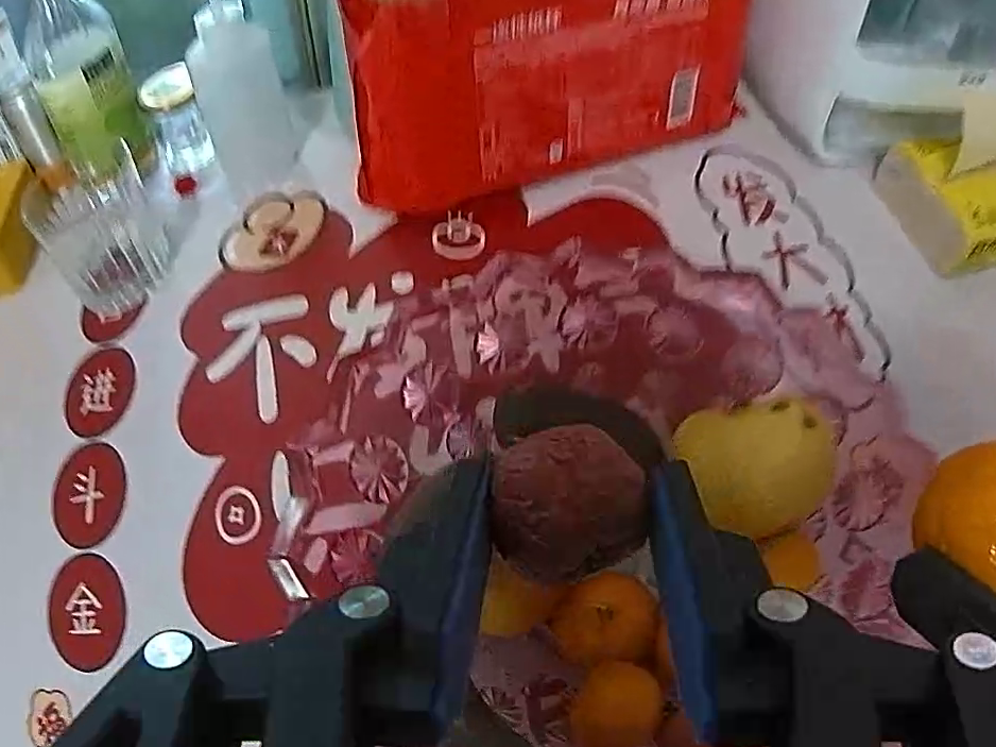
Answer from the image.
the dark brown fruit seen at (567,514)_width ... 2.7 cm.
